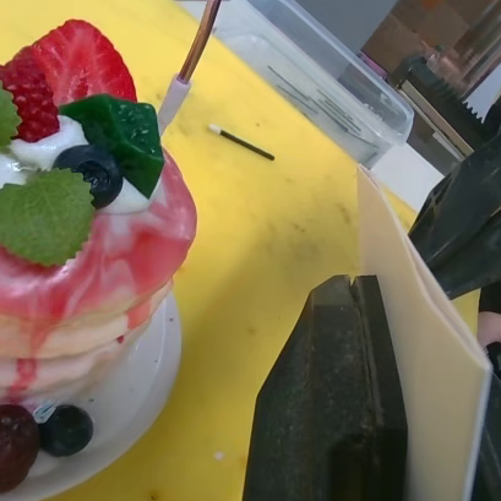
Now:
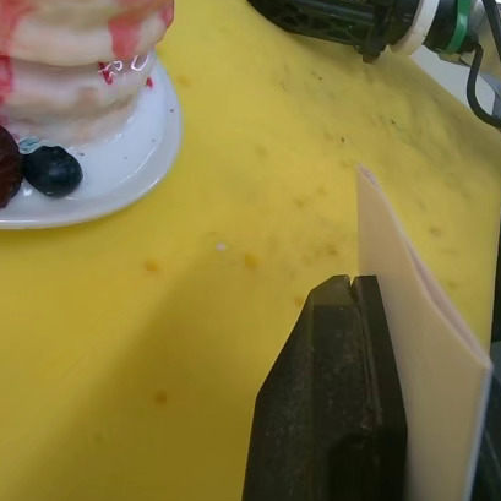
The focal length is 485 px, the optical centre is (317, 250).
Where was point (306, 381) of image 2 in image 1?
on the gripper
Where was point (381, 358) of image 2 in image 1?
on the gripper
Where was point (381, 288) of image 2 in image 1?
on the gripper
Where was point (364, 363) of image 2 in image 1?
on the gripper
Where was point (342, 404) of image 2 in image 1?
on the gripper
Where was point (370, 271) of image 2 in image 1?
on the gripper
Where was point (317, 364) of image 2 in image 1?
on the gripper
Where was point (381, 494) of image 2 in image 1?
on the gripper
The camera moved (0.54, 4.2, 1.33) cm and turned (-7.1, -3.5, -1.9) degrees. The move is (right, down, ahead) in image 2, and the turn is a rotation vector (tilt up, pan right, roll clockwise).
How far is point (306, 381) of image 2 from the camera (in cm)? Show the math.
Same point in image 1: it moves with the camera, so can't triangulate
Depth by eye: about 5.8 cm
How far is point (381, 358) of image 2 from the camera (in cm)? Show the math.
Same point in image 1: it moves with the camera, so can't triangulate
Depth by eye: about 6.1 cm
